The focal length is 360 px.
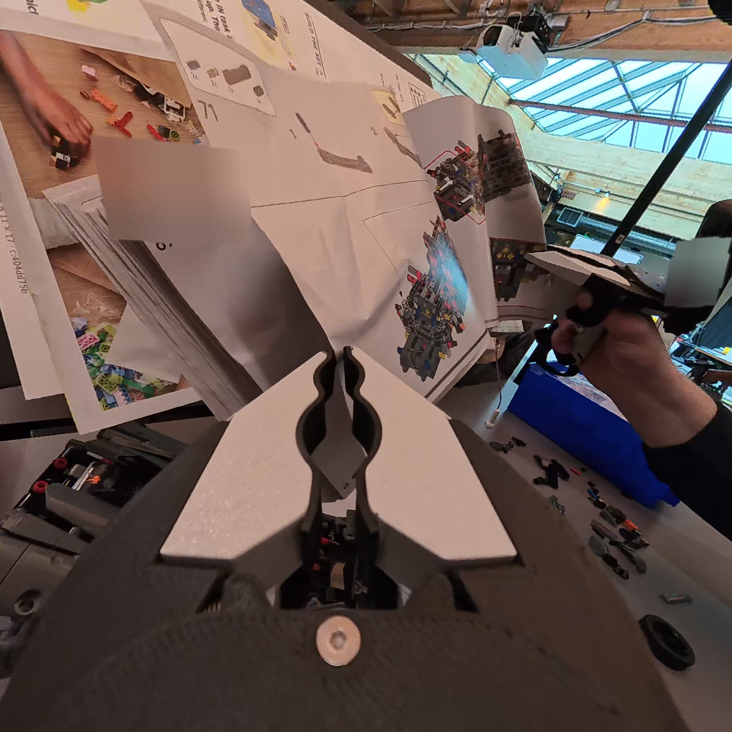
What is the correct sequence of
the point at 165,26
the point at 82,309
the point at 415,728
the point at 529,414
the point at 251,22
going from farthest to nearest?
the point at 529,414 > the point at 251,22 > the point at 165,26 > the point at 82,309 > the point at 415,728

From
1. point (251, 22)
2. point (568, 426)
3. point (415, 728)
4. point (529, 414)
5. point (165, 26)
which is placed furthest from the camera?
point (529, 414)

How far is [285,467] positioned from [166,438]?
0.188 meters

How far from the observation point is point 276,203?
0.208 m

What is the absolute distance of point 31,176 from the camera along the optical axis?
15.9 cm

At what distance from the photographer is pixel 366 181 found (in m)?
0.252

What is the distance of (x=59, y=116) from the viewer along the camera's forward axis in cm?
16.7

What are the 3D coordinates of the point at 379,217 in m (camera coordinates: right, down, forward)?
(0.008, -0.096, 0.250)

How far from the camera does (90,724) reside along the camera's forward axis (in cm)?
3.7

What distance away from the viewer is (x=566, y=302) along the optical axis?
41.7cm

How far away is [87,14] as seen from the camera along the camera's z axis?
19.2 cm

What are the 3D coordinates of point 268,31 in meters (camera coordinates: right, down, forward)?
(-0.070, -0.235, 0.271)

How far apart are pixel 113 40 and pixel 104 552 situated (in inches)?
9.87

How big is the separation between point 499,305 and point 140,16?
360mm

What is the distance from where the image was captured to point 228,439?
0.085 m

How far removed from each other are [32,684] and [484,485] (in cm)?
7.9

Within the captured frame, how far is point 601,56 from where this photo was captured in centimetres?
403.5

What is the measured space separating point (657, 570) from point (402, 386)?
1.816 feet

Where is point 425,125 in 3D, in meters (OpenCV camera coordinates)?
(0.050, -0.203, 0.331)

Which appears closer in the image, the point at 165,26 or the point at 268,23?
the point at 165,26

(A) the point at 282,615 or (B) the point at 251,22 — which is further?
(B) the point at 251,22

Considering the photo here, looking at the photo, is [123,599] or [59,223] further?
[59,223]

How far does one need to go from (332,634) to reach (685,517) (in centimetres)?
80.5
